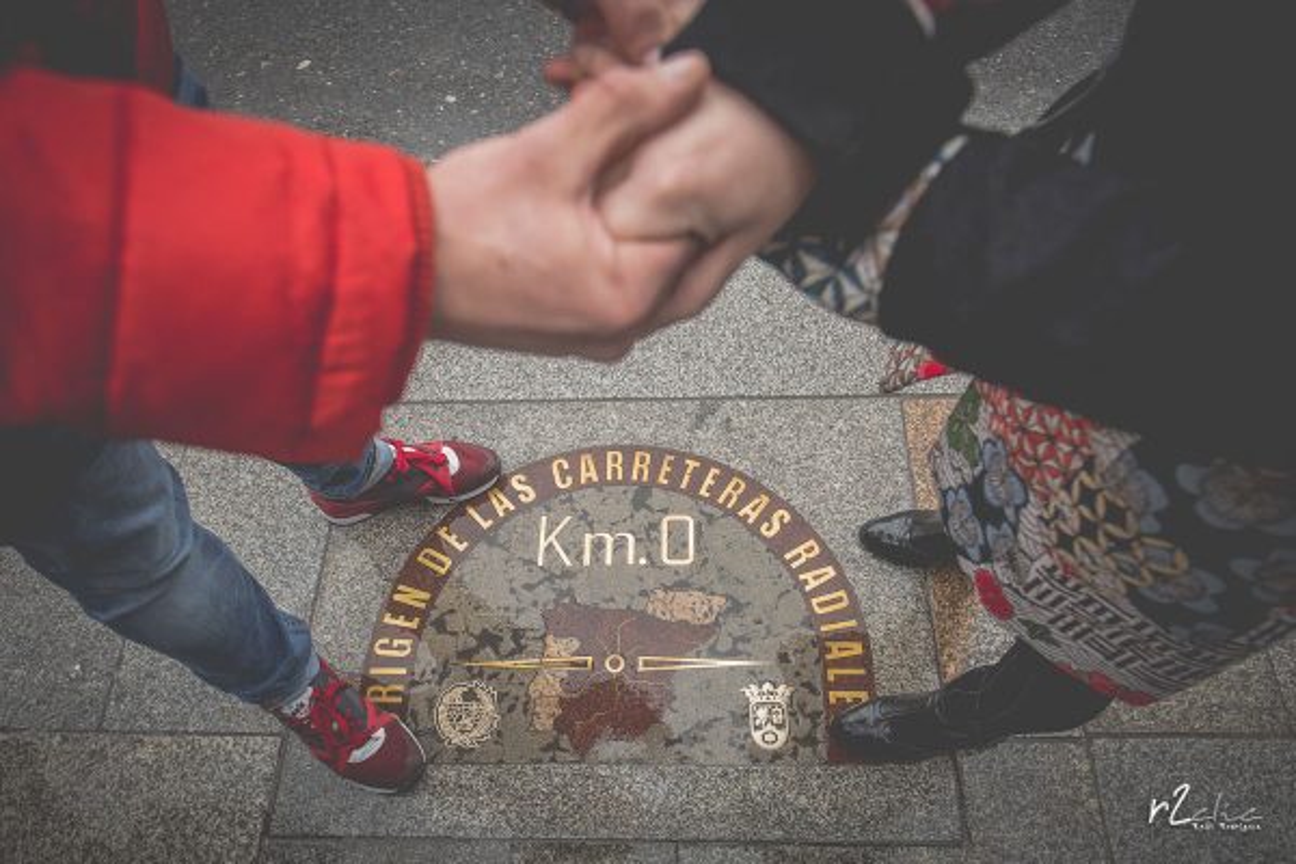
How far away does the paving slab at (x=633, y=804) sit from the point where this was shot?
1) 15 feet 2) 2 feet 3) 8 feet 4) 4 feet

4

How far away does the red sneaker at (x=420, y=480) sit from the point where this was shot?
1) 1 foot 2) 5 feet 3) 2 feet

2

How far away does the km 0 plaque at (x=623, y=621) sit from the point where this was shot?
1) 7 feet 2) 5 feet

2

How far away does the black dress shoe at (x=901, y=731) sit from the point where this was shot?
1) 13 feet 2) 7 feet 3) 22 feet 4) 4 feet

4

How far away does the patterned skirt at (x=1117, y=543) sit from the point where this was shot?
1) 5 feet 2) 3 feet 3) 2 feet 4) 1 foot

2

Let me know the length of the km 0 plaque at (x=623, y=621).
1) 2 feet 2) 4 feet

1

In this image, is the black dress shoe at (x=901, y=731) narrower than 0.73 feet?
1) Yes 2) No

1

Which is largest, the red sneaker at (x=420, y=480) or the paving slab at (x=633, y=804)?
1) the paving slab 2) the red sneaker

1

